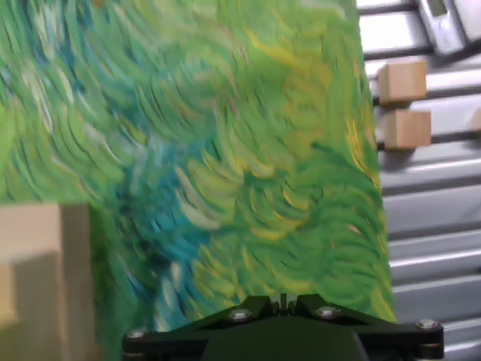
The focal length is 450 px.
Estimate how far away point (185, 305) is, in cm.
36.8
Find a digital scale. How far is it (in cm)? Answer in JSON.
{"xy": [463, 21], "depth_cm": 38.3}
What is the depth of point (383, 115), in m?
0.393
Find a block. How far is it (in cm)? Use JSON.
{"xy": [405, 124], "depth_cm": 36.7}
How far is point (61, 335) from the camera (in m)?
0.304
